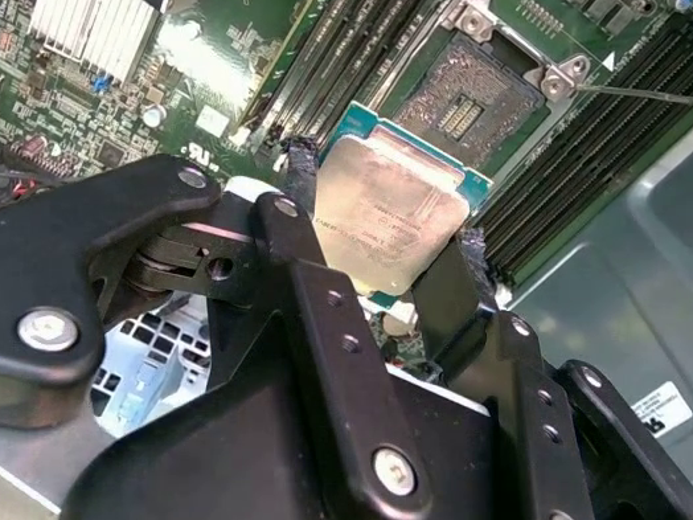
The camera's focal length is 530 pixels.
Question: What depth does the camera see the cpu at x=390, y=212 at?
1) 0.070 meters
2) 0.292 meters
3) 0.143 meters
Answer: 3

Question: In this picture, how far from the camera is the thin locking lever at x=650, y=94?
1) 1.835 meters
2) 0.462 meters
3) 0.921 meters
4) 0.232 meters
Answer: 4

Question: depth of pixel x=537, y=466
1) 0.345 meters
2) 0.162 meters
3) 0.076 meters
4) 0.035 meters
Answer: 3

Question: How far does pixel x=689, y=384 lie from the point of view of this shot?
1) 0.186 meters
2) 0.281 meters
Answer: 1

